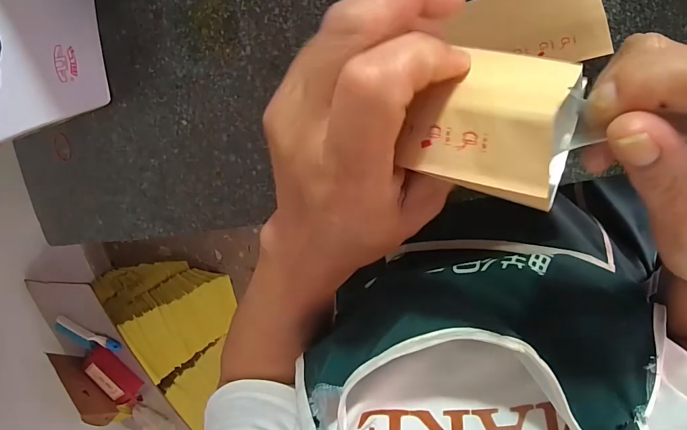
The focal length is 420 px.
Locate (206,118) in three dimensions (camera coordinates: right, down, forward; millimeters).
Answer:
(-105, -70, 295)

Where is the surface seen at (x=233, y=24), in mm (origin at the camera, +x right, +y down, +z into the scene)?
(-80, -128, 257)

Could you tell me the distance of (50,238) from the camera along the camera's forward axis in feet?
1.470

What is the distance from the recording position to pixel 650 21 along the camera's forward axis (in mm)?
179

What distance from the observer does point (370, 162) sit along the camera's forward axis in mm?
130

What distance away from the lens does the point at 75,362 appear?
108.3 cm

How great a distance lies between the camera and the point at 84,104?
290mm

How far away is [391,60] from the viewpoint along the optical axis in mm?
112

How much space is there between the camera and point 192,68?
0.922 ft

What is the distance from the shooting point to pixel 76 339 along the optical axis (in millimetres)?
1154

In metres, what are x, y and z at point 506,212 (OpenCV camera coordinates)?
(0.131, 0.000, 0.318)

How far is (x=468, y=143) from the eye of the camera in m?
0.128
